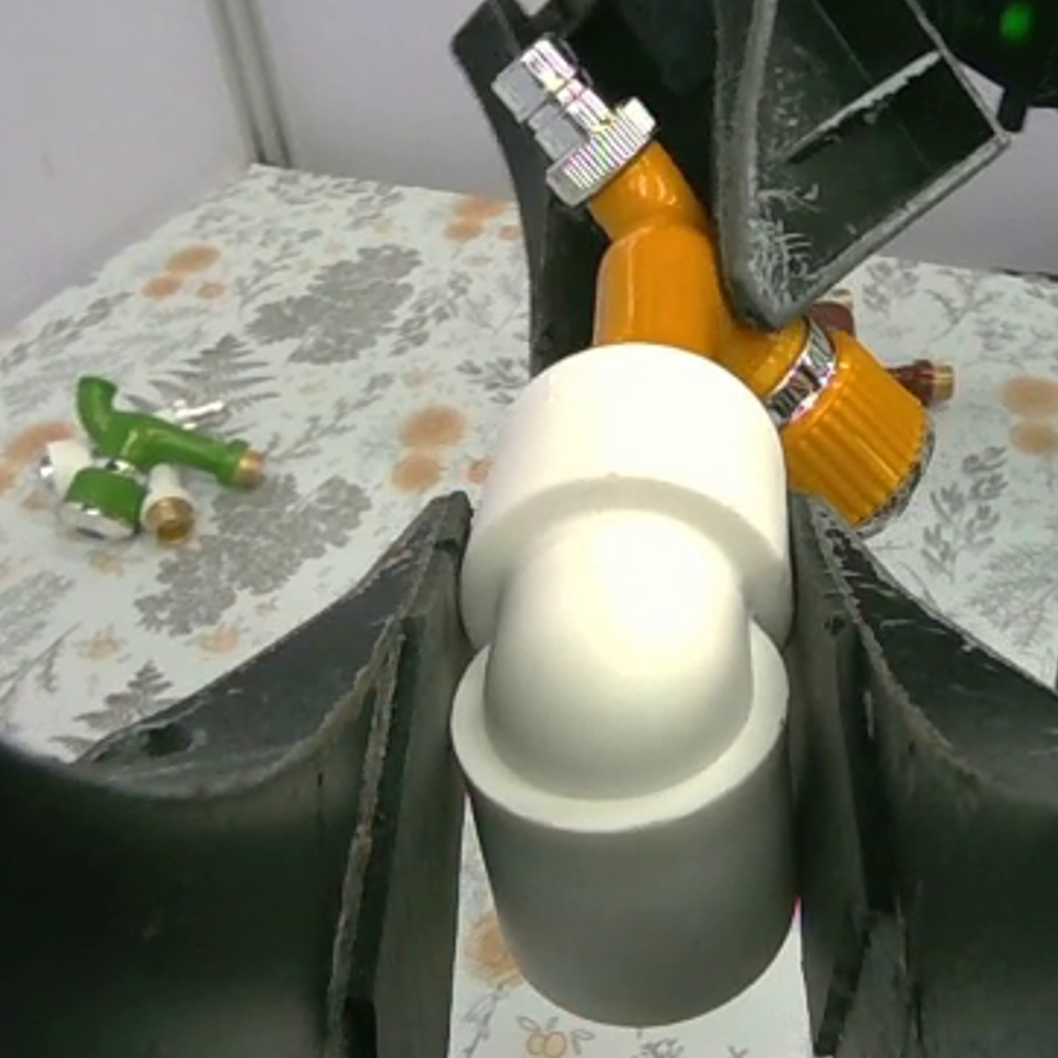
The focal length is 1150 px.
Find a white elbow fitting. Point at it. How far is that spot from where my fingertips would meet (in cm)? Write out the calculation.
Where the fingertips would meet: at (639, 532), depth ~ 14.9 cm
White elbow fitting: at (626, 580), depth ~ 10.8 cm
Forward = object depth - fingertip depth = 10.8 - 14.9 = -4.1 cm
Right of the fingertips ~ -0.1 cm
Down from the fingertips ~ -0.1 cm
Straight-line distance = sqrt(forward**2 + right**2 + down**2) = sqrt((-4.1)**2 + (-0.1)**2 + (-0.1)**2) = 4.1 cm
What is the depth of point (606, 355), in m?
0.135
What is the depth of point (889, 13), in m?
0.230
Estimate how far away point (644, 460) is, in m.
0.117
